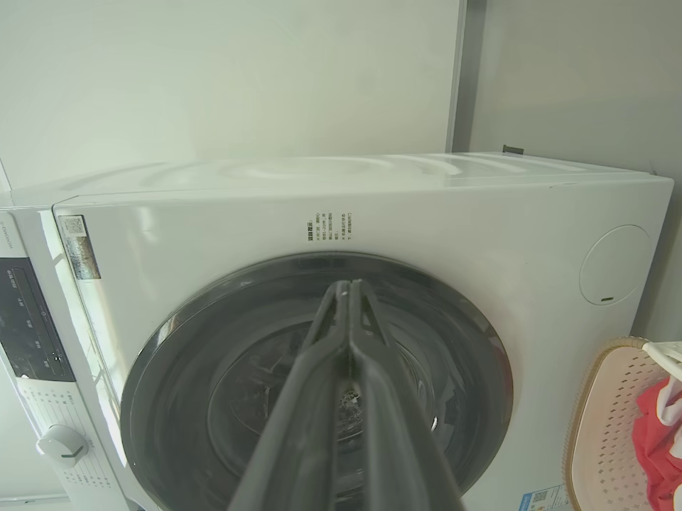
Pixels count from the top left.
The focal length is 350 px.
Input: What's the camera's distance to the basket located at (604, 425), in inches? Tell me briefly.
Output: About 16.4 inches from the camera.
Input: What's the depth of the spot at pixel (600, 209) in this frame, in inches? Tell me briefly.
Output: Close to 15.8 inches.
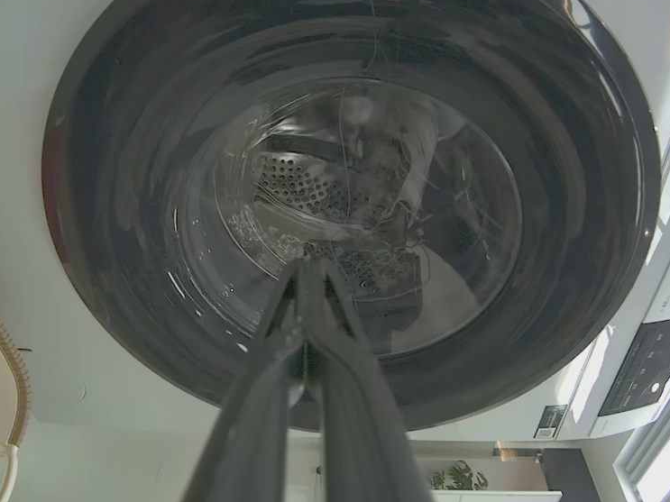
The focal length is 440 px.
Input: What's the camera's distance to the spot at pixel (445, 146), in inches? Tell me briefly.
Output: About 13.5 inches from the camera.
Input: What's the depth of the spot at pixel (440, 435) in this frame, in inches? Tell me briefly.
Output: Close to 20.2 inches.
